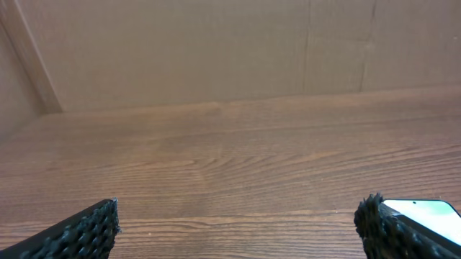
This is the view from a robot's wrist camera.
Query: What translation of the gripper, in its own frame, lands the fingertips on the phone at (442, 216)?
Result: Should be 23.8 cm right, 13.0 cm down and 12.0 cm forward.
